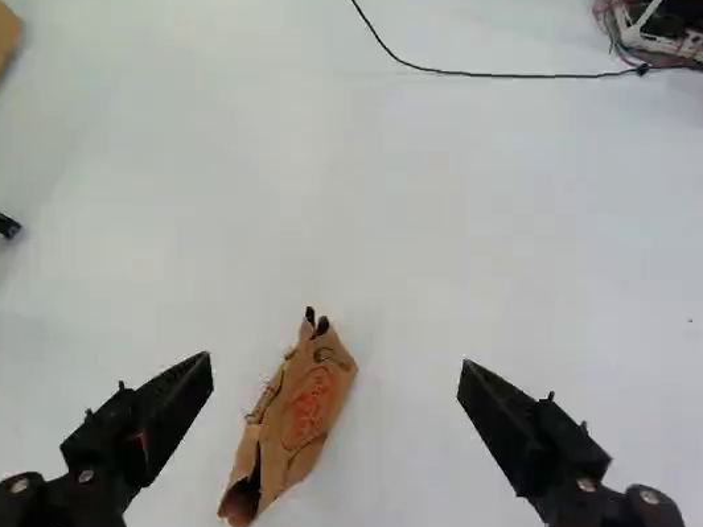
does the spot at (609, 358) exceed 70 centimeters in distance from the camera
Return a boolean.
true
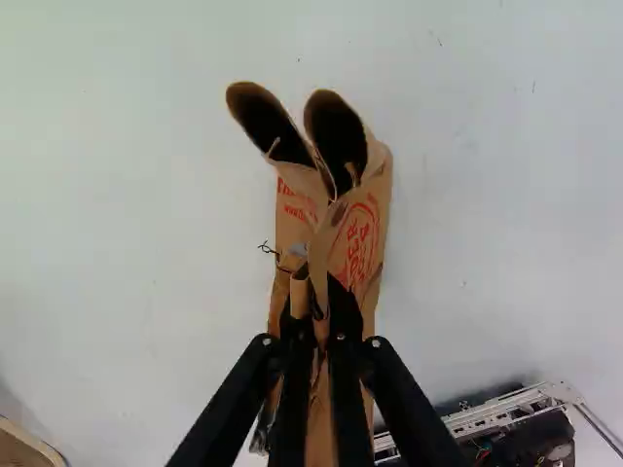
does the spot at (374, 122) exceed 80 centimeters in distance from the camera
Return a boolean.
false
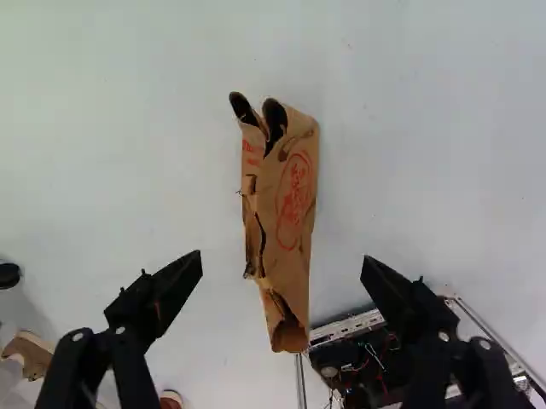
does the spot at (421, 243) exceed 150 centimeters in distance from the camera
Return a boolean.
false
